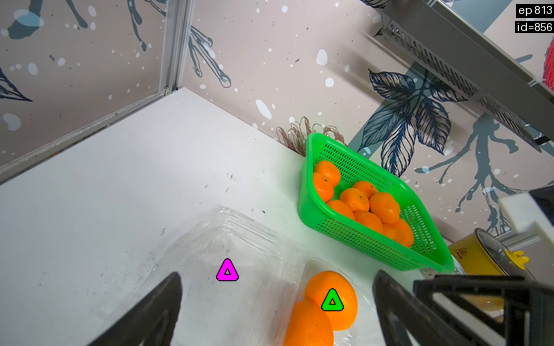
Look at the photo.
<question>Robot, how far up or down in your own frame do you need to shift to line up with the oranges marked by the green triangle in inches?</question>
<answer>down 7.1 inches</answer>
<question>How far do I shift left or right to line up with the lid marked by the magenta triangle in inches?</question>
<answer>left 2.8 inches</answer>
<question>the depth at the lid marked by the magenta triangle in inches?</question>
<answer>11.5 inches</answer>
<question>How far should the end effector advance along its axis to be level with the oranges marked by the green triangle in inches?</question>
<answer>3.9 inches</answer>
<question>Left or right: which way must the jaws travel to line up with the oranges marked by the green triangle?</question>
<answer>right</answer>
